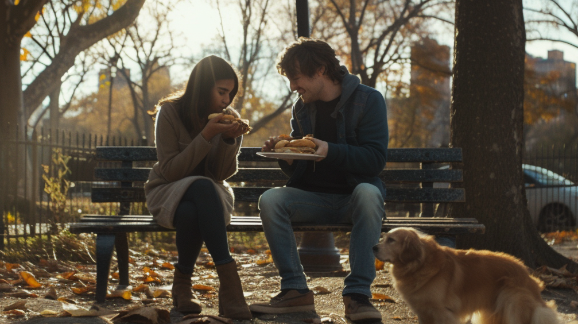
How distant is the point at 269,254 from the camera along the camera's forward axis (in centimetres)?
703

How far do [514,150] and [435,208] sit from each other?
46.6 inches

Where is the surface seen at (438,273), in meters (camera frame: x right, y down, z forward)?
(0.71, 0.52, 2.98)

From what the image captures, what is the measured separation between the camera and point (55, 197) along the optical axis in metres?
8.05

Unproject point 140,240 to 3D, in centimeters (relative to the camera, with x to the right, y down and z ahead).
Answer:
(-192, 101, 800)

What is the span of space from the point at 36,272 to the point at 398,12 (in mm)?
18625

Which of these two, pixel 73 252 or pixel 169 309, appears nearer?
pixel 169 309

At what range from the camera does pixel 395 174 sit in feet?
16.3

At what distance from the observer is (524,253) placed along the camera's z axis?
5349 millimetres

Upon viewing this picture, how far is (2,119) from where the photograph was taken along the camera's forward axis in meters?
10.2

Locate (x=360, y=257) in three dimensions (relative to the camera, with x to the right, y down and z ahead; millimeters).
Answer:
(398, 532, 3514)

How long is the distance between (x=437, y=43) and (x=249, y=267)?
20.2 m

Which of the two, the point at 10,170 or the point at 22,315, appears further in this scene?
the point at 10,170

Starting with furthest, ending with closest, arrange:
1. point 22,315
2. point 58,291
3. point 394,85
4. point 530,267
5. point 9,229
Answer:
point 394,85
point 9,229
point 530,267
point 58,291
point 22,315

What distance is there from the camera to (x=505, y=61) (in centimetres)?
538

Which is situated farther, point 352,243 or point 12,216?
point 12,216

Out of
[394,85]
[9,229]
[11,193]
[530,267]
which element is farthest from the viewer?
[394,85]

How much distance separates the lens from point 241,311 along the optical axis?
3.44 meters

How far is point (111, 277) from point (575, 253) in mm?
5970

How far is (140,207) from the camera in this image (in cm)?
953

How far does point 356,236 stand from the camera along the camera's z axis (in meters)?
3.56

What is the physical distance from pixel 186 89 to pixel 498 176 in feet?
9.44

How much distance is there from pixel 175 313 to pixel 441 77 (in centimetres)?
2267
